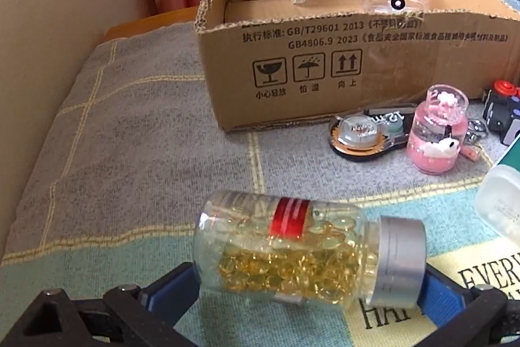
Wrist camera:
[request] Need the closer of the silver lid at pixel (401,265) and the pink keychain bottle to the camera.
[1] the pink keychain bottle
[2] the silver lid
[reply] [2] the silver lid
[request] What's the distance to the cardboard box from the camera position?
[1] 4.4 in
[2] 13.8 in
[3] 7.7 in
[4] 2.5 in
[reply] [3] 7.7 in
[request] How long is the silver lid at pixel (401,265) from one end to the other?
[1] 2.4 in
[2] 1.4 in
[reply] [2] 1.4 in
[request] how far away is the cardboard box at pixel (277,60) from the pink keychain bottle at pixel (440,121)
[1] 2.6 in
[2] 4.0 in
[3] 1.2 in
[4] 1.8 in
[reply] [2] 4.0 in
